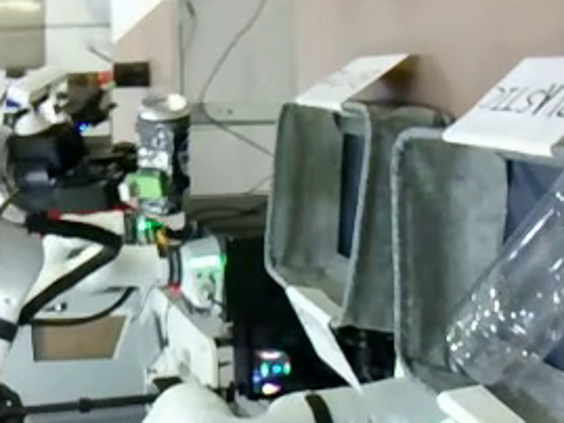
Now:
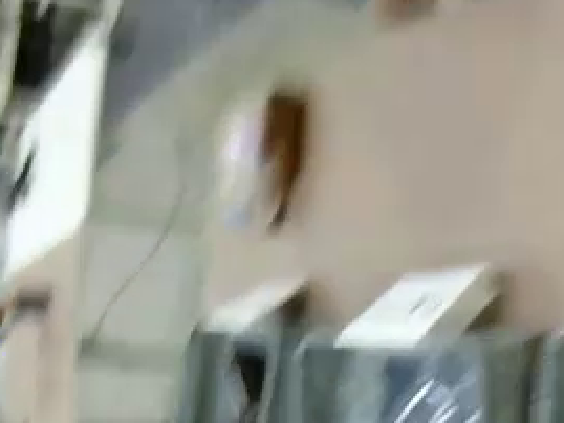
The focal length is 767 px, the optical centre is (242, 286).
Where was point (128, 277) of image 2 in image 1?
[239, 35]
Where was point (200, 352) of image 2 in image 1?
[292, 138]
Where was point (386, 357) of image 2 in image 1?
[511, 157]
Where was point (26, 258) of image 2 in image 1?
[124, 25]
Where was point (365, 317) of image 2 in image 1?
[483, 105]
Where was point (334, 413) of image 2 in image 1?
[443, 223]
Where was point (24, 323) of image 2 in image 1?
[126, 92]
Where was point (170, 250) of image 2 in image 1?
[283, 2]
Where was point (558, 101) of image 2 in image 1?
out of view
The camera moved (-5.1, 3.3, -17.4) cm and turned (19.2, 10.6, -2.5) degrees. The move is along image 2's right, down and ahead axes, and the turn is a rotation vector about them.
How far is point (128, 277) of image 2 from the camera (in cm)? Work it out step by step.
Match in image 1: (239, 35)
Lens distortion: too large to triangulate
Depth by eye ≈ 259.5 cm
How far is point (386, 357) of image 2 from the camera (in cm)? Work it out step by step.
Match in image 1: (511, 157)
Lens distortion: too large to triangulate
Depth by eye ≈ 82.2 cm
